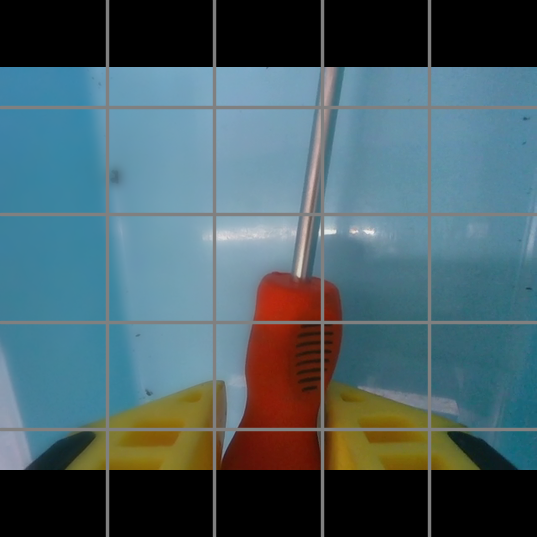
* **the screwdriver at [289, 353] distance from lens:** 7 centimetres
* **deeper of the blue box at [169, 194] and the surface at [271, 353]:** The blue box at [169, 194]
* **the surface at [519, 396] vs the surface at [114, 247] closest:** The surface at [519, 396]
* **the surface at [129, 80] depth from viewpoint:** 11 centimetres
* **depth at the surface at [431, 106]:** 8 centimetres
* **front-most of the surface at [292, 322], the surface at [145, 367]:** The surface at [292, 322]
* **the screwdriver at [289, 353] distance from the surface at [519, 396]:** 7 centimetres
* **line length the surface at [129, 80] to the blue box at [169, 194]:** 4 centimetres
